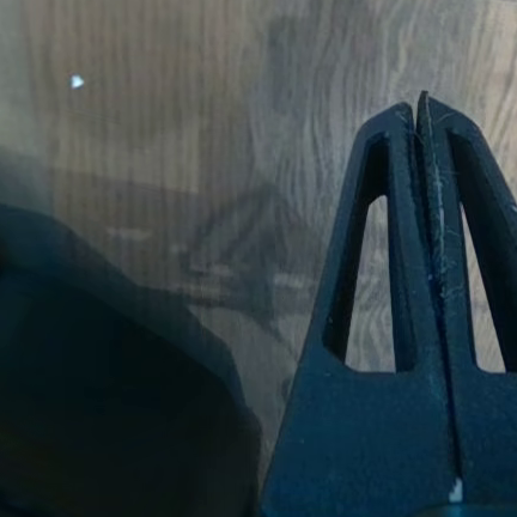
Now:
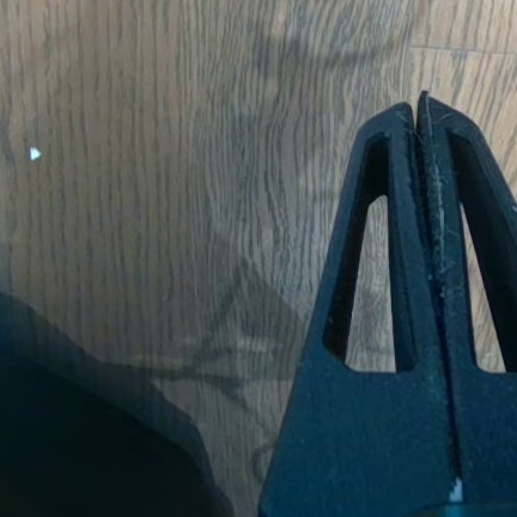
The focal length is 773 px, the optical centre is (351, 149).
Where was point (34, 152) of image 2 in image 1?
[76, 80]
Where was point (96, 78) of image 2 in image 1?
[141, 9]
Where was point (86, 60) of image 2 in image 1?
out of view
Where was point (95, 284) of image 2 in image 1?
[135, 212]
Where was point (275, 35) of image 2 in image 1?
out of view
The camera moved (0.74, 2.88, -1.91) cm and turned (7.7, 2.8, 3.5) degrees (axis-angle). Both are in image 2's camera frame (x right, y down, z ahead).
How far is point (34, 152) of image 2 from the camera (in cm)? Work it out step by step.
Match in image 1: (76, 80)
Lens distortion: small
Corrected for the turn = (76, 80) rotated by (-7.7, -2.8, -3.5) degrees = (32, 202)
Shift in y = 202 - 152 = 50 px
Pixels from centre = 202 - 149 = 53 px
Depth = (focal length · move down - pixels from centre · move ahead) / shift = (773 · 2.88 - 53 · (-1.91)) / 50 = (2226.24 - (-101.23)) / 50 = 2327.47 / 50 = 46.5 cm
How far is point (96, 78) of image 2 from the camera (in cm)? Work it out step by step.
Match in image 1: (141, 9)
Lens distortion: small
Corrected for the turn = (141, 9) rotated by (-7.7, -2.8, -3.5) degrees = (98, 127)
Shift in y = 127 - 78 = 49 px
Pixels from centre = 127 - 149 = -22 px
Depth = (focal length · move down - pixels from centre · move ahead) / shift = (773 · 2.88 - (-22) · (-1.91)) / 49 = (2226.24 - 42.02) / 49 = 2184.22 / 49 = 44.6 cm
